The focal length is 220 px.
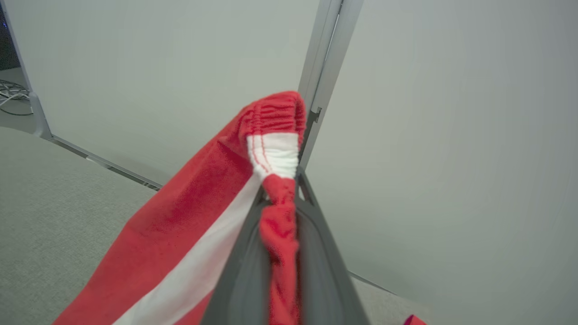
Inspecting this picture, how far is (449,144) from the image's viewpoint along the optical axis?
0.407 meters

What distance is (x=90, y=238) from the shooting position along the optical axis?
27.4cm

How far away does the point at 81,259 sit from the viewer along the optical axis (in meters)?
0.248

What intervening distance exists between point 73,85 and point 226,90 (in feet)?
1.730

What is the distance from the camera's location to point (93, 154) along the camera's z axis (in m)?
0.751

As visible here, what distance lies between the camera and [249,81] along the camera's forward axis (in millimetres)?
470

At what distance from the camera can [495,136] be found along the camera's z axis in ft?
1.242

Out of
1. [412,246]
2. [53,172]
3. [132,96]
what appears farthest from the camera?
[132,96]

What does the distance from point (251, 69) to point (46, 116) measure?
836 mm

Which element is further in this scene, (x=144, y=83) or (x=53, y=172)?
(x=144, y=83)

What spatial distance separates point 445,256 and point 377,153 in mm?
315

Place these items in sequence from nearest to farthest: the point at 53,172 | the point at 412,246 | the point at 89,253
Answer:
the point at 89,253 < the point at 53,172 < the point at 412,246

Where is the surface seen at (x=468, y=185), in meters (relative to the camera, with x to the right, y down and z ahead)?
(0.360, 0.054, 0.429)

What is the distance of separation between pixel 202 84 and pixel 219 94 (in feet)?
0.153

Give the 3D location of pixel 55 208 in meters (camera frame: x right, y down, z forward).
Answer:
(-0.331, 0.071, 0.299)

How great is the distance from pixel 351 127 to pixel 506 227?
387 mm

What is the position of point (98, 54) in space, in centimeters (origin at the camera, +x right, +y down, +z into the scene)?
(-49.1, -27.0, 55.5)

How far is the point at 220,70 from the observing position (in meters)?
0.477

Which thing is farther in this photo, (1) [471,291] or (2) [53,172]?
(1) [471,291]

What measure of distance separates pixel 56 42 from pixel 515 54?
1.043 m

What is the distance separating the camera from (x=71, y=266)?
0.238 m

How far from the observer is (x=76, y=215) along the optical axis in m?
0.299

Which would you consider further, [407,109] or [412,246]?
[412,246]
